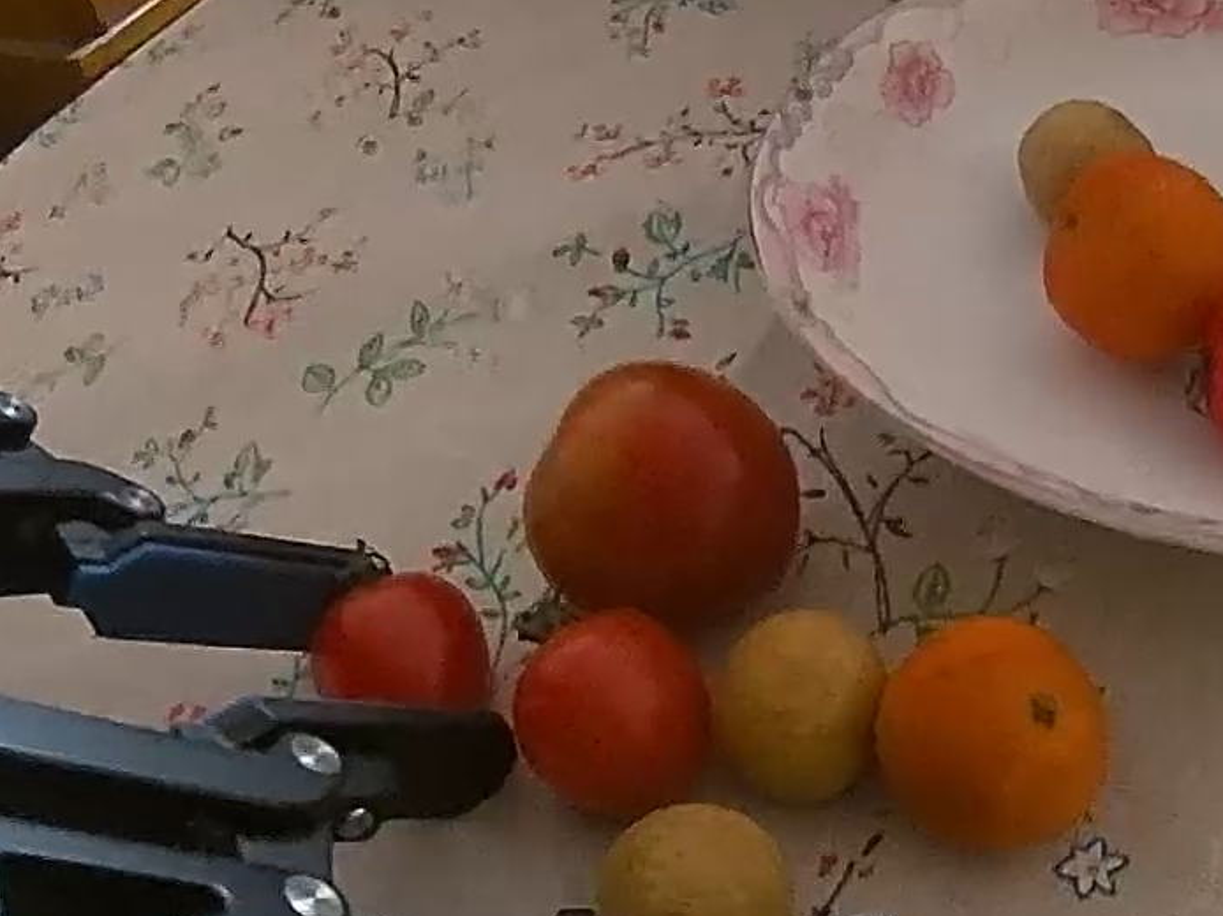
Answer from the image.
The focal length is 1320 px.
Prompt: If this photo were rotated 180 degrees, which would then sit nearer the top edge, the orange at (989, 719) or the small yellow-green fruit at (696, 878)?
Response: The small yellow-green fruit

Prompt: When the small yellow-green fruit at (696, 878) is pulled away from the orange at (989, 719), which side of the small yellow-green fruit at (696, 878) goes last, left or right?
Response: Right

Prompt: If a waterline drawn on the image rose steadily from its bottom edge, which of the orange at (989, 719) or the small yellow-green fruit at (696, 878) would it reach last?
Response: The orange

